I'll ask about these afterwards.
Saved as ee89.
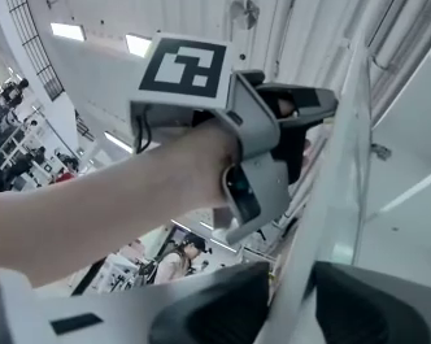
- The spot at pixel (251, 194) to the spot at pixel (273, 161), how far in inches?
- 1.2 inches
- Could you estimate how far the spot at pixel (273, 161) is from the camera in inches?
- 5.6 inches
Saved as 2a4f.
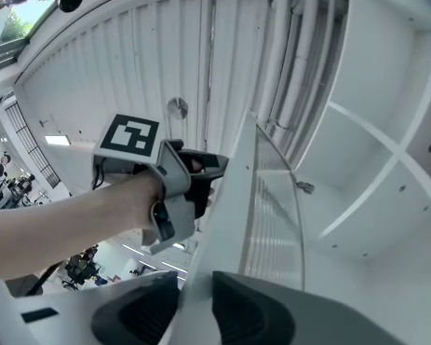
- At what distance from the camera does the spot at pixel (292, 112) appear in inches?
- 36.8 inches
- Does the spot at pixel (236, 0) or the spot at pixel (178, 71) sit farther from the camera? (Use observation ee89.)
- The spot at pixel (236, 0)
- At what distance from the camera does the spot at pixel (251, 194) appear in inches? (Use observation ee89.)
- 5.5 inches
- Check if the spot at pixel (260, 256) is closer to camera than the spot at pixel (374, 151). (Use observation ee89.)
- No
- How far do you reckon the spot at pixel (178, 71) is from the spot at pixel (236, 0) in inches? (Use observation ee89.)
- 46.6 inches
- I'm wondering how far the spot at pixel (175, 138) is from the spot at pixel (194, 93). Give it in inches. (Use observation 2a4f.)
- 23.5 inches
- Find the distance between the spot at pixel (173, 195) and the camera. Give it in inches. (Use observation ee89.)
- 5.4 inches
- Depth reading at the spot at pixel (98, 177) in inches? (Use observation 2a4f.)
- 5.2 inches
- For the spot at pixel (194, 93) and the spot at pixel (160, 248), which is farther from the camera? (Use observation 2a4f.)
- The spot at pixel (194, 93)
